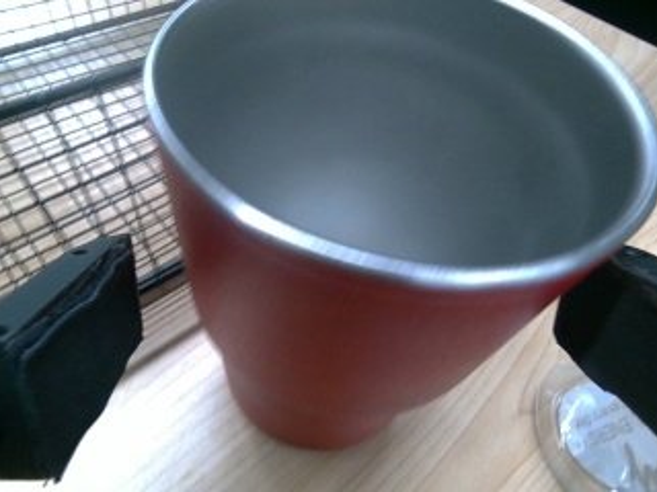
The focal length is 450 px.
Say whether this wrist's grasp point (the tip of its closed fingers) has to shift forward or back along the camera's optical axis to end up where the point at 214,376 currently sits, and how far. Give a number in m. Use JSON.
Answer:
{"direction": "forward", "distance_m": 0.060}

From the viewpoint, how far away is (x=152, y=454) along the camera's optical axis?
0.153 metres

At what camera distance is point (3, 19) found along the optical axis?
29.0 centimetres

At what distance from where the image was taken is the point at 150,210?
8.38 inches

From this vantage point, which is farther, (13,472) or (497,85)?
(497,85)

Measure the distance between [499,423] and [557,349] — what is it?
0.048 metres

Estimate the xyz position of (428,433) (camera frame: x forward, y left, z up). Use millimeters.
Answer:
(172, -38, -72)

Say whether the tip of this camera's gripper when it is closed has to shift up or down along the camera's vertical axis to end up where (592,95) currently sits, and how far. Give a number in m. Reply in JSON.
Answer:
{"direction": "up", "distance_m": 0.034}

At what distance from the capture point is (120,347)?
0.080 m

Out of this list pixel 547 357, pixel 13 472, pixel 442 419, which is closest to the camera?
pixel 13 472

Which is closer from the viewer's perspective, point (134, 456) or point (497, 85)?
point (497, 85)

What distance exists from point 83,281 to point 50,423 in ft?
0.071

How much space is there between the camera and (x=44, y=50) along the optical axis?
10.86 inches

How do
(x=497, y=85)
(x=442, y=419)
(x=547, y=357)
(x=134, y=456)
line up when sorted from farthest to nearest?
(x=547, y=357) → (x=442, y=419) → (x=134, y=456) → (x=497, y=85)

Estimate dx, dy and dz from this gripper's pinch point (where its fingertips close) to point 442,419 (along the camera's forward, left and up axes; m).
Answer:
(0.064, -0.041, -0.066)

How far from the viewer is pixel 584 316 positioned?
8.4 cm

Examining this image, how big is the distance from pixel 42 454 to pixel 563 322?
9.1cm

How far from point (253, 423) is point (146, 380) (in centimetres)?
4.5

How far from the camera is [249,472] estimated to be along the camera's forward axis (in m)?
0.155

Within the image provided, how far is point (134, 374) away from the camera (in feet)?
0.548

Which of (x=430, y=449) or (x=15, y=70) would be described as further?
(x=15, y=70)

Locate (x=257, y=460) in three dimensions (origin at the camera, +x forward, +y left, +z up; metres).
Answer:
(0.157, 0.025, -0.077)

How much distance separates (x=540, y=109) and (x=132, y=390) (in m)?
0.161

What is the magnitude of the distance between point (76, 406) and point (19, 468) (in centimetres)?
1.0

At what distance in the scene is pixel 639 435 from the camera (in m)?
0.180

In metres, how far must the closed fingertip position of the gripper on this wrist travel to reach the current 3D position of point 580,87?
0.065

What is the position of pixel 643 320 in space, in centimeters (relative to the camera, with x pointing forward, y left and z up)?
(7.4, -5.0, -1.2)
